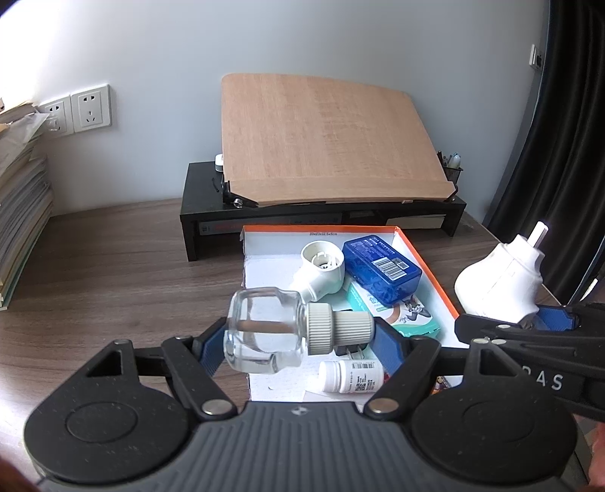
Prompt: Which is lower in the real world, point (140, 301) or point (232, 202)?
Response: It's point (140, 301).

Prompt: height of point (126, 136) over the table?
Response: Its height is 5.5 inches.

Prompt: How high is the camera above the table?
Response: The camera is at 10.1 inches.

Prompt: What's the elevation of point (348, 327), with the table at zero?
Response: It's 5.9 inches up.

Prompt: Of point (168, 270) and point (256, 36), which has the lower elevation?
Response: Point (168, 270) is lower.

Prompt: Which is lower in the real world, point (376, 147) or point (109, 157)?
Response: Point (109, 157) is lower.

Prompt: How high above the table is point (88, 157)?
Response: It's 4.4 inches up.

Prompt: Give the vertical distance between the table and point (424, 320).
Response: It's 1.4 inches up.

